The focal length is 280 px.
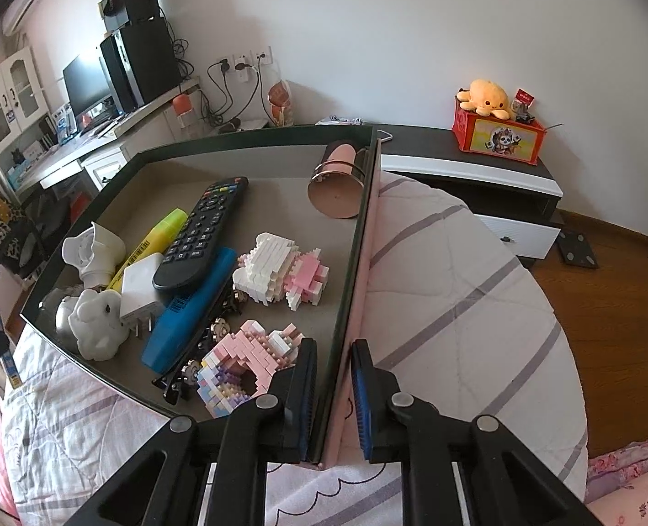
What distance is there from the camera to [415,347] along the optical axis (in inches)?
5.78

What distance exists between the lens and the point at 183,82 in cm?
92.8

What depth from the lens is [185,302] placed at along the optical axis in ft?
0.544

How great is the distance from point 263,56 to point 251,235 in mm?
1084

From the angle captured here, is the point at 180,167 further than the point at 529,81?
No

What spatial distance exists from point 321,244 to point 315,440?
0.145m

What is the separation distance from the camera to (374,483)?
0.103 metres

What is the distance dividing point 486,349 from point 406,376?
0.166ft

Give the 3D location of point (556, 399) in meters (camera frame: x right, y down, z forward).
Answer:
(0.136, 0.078, 0.108)

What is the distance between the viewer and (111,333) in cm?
15.2

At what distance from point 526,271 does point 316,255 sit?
153mm

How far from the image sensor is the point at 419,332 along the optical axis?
0.499 feet

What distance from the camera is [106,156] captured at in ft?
2.381

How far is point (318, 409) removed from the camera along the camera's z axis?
86mm

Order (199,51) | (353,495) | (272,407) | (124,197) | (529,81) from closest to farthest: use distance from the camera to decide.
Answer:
1. (272,407)
2. (353,495)
3. (124,197)
4. (529,81)
5. (199,51)

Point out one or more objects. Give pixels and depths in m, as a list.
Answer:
- pink cylinder (337, 184): 0.199 m
- blue case (191, 312): 0.162 m
- remote (200, 234): 0.193 m
- low cabinet (475, 175): 0.770 m

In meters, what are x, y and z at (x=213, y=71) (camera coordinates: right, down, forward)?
(-0.485, -0.846, 0.954)

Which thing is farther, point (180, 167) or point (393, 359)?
point (180, 167)
